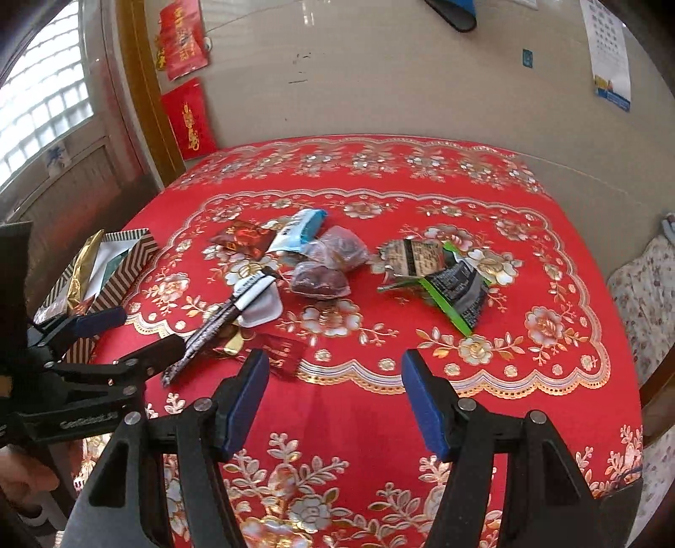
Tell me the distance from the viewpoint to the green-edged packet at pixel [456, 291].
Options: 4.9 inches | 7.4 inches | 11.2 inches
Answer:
7.4 inches
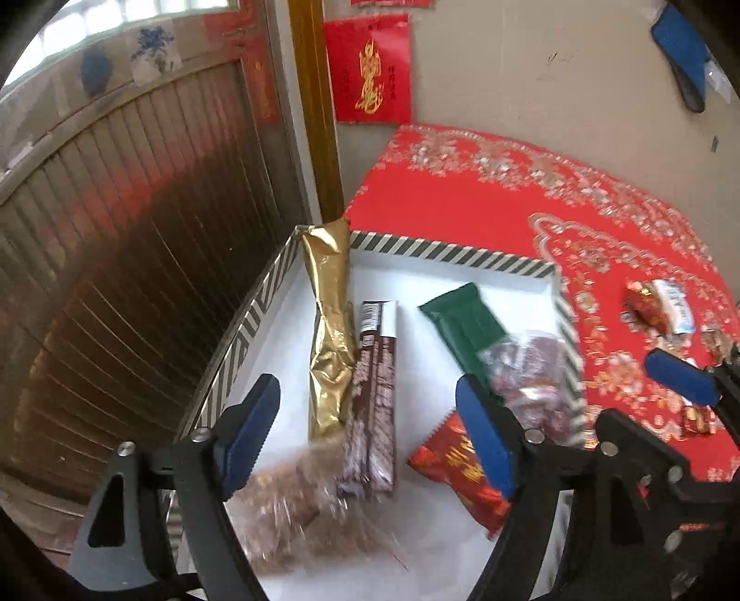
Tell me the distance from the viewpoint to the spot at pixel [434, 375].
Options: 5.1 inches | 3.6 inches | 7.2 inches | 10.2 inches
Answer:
7.2 inches
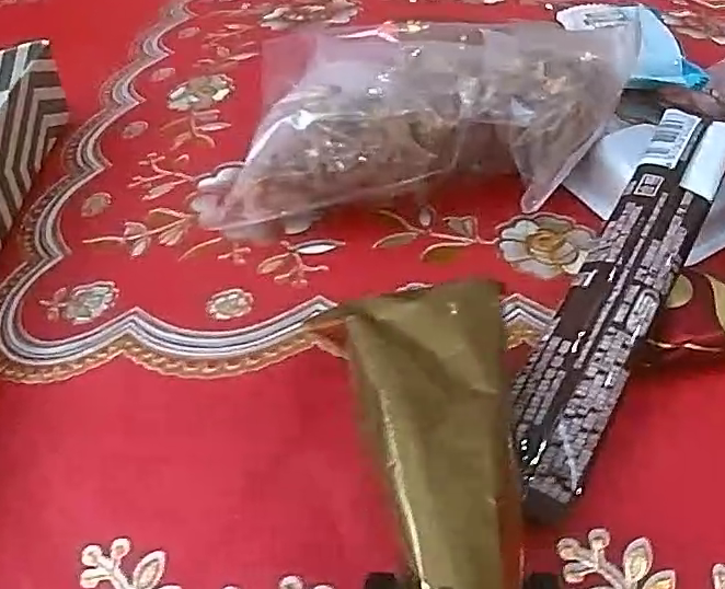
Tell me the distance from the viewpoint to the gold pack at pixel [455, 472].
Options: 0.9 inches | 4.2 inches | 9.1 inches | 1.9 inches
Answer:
4.2 inches
